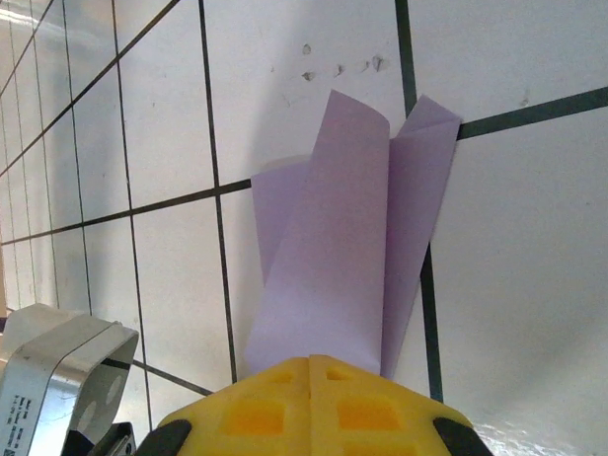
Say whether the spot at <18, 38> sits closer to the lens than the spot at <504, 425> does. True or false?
false
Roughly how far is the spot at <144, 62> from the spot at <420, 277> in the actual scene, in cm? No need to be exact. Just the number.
20
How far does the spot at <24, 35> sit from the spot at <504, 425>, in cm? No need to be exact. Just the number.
54
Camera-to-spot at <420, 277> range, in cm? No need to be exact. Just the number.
11
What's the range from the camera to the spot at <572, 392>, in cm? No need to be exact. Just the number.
9
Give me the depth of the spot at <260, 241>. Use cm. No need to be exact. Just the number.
16
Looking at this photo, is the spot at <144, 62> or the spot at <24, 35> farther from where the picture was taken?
spot at <24, 35>
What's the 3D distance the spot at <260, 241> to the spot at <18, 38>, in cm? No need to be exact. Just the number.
46
